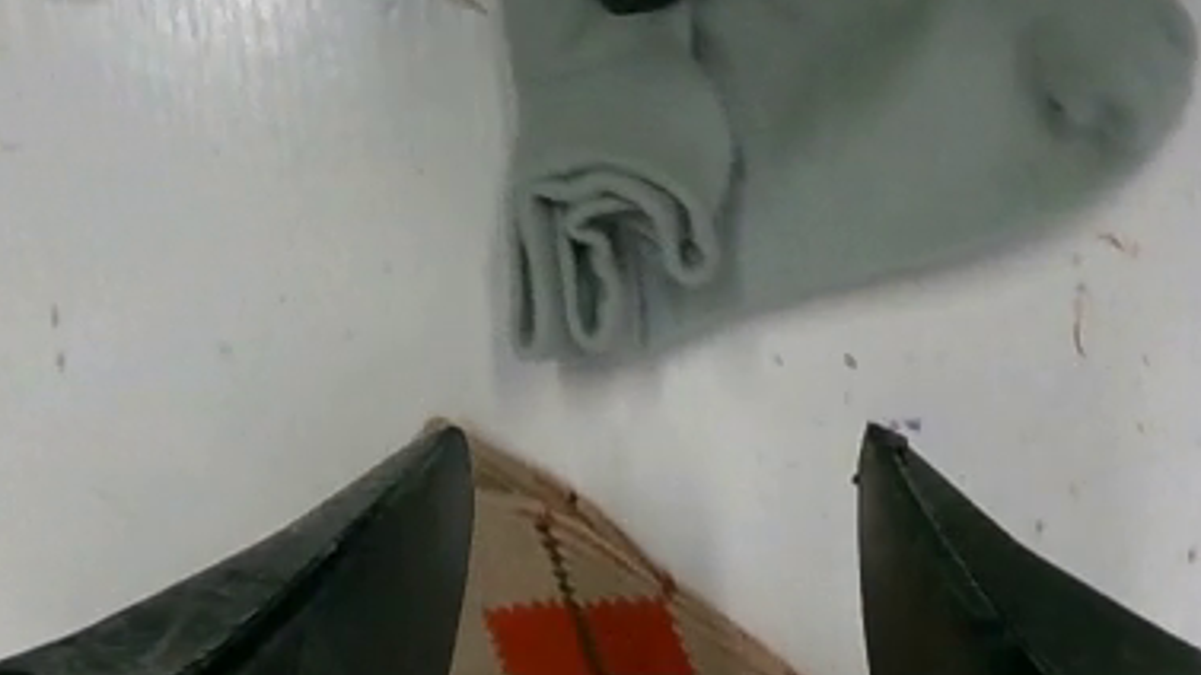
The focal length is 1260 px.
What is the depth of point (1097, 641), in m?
0.086
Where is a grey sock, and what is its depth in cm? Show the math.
Location: (938, 46)
Opposite edges: (520, 118), (1193, 39)
Apparent size = sqrt((1193 - 520)^2 + (118 - 39)^2) = 678 px
Real size ≈ 12.0 cm
Distance = focal length * real size / apparent size = 1260 * 12.0 / 678 = 22.3 cm
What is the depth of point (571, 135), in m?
0.203
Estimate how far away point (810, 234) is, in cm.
22.0
